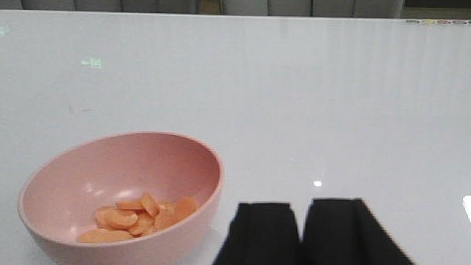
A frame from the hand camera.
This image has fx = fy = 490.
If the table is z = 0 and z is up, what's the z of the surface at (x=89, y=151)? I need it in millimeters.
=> Its height is 54 millimeters.
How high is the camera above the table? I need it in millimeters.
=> It's 261 millimeters up.
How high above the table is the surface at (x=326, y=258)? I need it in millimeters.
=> Its height is 193 millimeters.
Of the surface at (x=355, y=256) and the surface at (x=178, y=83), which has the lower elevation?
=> It's the surface at (x=178, y=83).
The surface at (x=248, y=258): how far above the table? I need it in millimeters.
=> It's 193 millimeters up.
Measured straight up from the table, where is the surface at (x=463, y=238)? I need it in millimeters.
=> Its height is 0 millimeters.
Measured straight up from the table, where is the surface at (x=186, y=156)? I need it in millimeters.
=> Its height is 45 millimeters.
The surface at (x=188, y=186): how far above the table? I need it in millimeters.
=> Its height is 23 millimeters.
